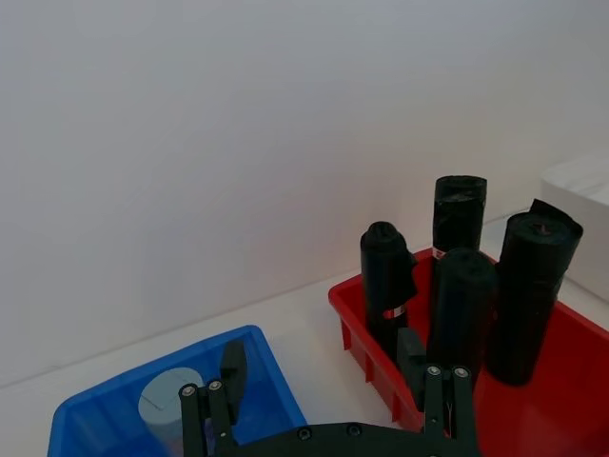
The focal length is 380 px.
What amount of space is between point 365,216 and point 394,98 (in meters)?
0.149

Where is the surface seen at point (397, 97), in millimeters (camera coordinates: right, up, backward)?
(105, 145, -432)

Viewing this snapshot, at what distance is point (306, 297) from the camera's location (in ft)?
1.596

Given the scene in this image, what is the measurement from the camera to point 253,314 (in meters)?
0.470

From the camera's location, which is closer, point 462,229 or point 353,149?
point 462,229

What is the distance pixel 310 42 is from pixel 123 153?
0.691 feet

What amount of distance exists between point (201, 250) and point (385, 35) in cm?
30.8

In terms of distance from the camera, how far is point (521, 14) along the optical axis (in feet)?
1.457

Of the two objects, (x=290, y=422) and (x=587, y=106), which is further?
(x=587, y=106)

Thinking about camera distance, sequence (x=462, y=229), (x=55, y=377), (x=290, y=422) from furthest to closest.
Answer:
(x=55, y=377), (x=462, y=229), (x=290, y=422)

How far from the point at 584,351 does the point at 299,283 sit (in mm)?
308

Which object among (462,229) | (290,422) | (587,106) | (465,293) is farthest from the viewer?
(587,106)

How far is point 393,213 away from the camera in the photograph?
50.5 cm

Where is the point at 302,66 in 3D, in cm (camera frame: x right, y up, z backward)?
(-0.4, 15.8, -37.7)

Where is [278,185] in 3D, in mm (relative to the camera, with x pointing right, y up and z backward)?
(-32, 42, -424)

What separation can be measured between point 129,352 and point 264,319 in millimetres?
160

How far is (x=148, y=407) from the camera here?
0.270 m

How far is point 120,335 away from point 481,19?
0.554 m

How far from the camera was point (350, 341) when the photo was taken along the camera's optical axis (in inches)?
15.56

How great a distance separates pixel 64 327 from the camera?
15.84 inches

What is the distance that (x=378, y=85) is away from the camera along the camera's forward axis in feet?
1.365

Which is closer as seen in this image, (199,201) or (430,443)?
(430,443)

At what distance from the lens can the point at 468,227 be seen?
0.349 metres
